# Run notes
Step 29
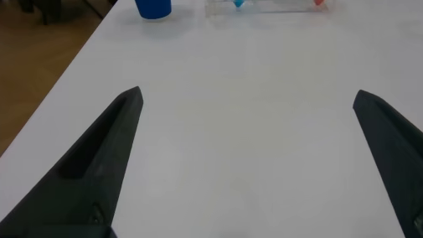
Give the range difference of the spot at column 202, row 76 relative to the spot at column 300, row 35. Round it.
-6 centimetres

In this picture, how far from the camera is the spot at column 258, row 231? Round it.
22 centimetres

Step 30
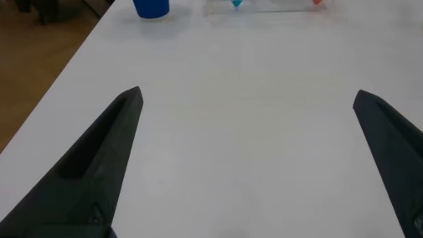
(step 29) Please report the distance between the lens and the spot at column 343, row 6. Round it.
50 centimetres

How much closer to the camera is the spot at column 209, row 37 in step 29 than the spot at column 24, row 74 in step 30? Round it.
124 centimetres

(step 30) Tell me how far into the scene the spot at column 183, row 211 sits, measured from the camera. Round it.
24 centimetres

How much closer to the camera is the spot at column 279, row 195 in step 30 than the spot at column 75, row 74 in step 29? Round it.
15 centimetres

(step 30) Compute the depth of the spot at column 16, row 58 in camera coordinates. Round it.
182 centimetres

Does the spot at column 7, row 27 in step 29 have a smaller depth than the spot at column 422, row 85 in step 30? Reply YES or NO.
NO

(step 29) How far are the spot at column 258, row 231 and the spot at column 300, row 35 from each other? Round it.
33 centimetres

